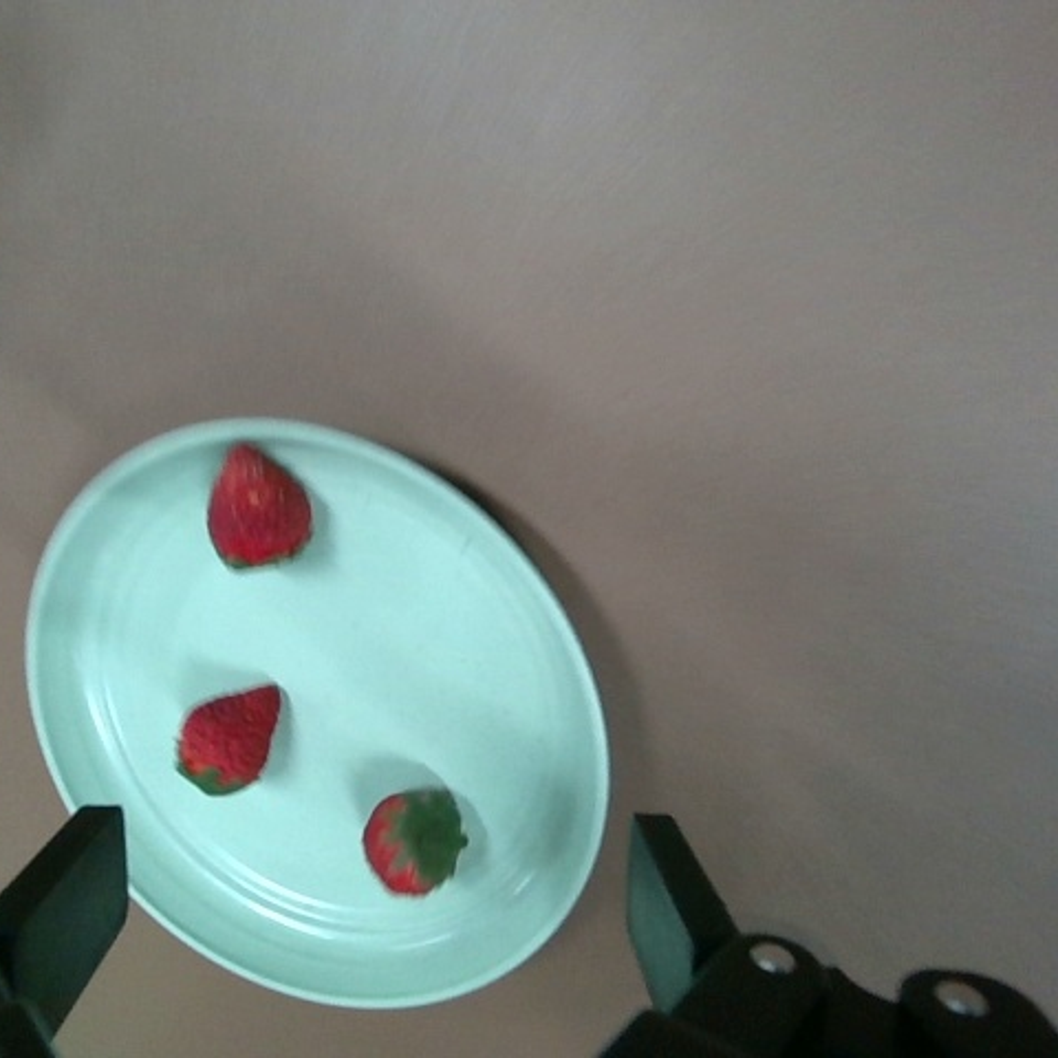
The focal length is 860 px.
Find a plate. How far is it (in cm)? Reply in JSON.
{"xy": [384, 627], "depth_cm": 27.2}
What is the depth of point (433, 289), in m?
0.242
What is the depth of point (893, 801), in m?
0.242
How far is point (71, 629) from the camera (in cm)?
29.5
